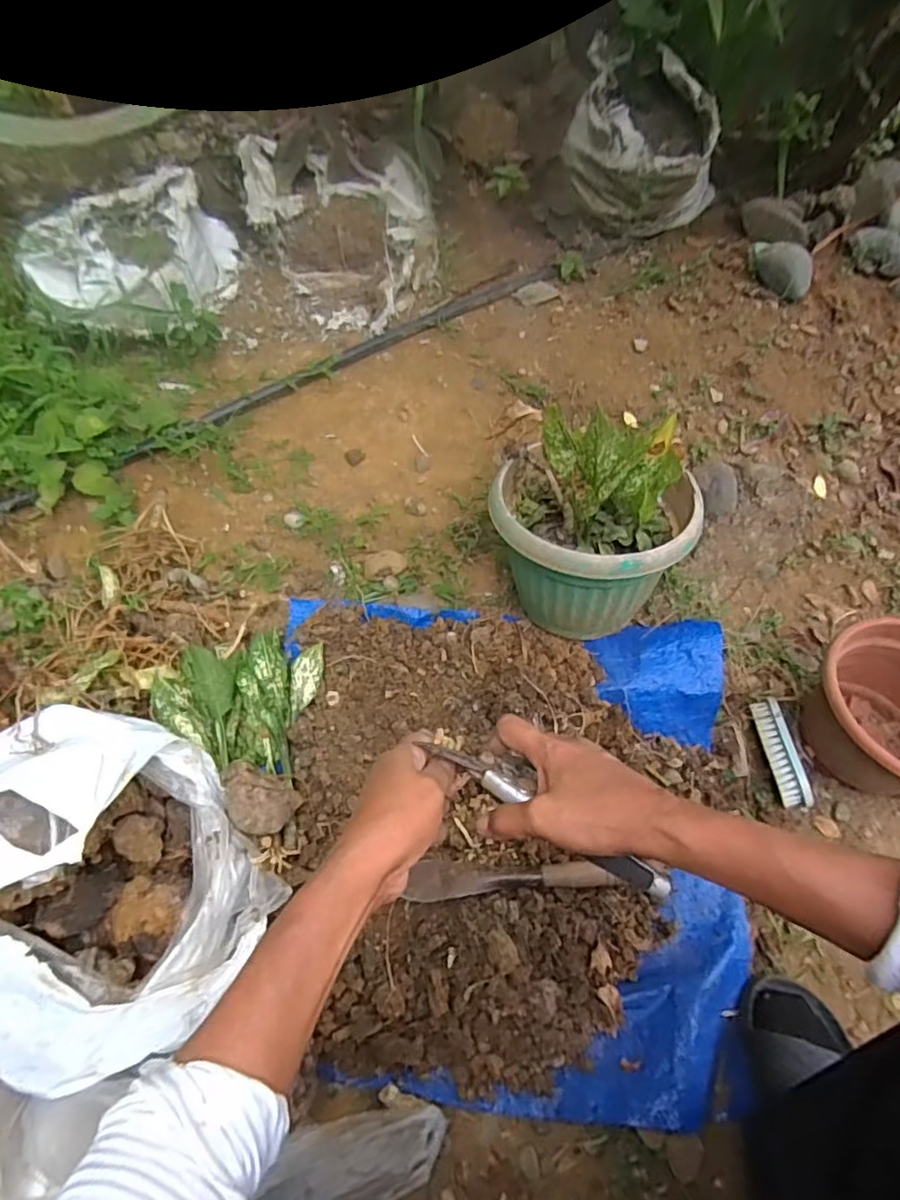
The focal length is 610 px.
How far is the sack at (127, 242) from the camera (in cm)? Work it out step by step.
Opposite edges: (34, 299), (229, 227)
Actual size parallel to the image plane ≈ 33.7 cm
Size in pixels = √((229 − 34)² + (299 − 227)²) = 208 px
Depth = focal length × actual size ÷ size in pixels = 610 × 33.7 ÷ 208 = 98.8 cm
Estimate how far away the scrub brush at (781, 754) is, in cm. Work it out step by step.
Opposite edges: (764, 699), (803, 809)
Actual size parallel to the image plane ≈ 13.9 cm
Size in pixels = √((803 − 764)² + (809 − 699)²) = 117 px
Depth = focal length × actual size ÷ size in pixels = 610 × 13.9 ÷ 117 = 72.5 cm
